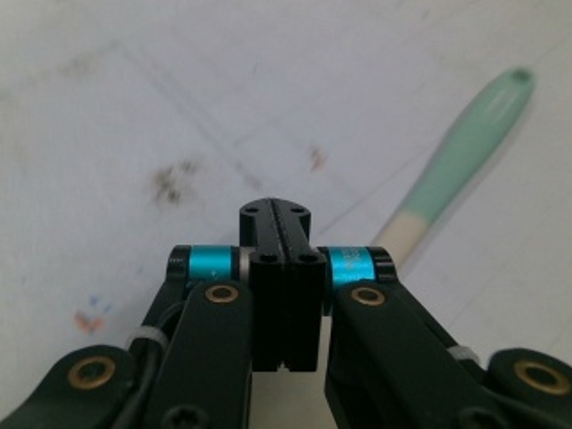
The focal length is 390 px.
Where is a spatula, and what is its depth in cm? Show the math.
Position in the image: (465, 147)
Endpoints: (439, 148), (474, 175)
Size in pixels = √((474 - 439)² + (175 - 148)²) = 44 px
True size ≈ 1.7 cm
Distance = focal length · true size / size in pixels = 390 · 1.7 / 44 = 15.1 cm
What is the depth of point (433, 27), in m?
0.198
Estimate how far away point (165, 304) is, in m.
0.075
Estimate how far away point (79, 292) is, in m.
0.117
